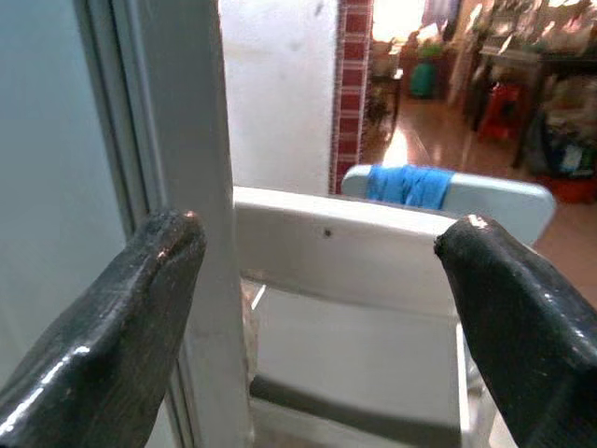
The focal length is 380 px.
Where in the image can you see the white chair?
[359,309]

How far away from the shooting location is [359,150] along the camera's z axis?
2.694ft

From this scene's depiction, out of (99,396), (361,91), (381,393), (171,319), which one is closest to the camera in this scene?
(99,396)

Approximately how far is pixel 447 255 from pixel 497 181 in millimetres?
578

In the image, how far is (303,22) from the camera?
735 millimetres

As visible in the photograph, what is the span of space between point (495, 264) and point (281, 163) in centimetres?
80.1

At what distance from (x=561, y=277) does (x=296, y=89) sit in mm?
775

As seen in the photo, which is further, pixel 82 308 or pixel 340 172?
pixel 340 172

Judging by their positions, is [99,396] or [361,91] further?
[361,91]

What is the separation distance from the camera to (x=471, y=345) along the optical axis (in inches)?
3.42

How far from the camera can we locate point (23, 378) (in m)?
0.054

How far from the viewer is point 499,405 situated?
0.248ft

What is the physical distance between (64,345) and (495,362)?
0.259ft

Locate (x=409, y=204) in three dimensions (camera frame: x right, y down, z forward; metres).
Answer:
(0.181, -0.026, 0.616)

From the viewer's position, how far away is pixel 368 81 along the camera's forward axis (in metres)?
0.757

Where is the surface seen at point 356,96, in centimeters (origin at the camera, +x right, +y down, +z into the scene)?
(11.8, -25.7, 77.0)

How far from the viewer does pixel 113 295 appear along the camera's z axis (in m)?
0.062

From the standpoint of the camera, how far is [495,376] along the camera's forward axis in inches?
2.99
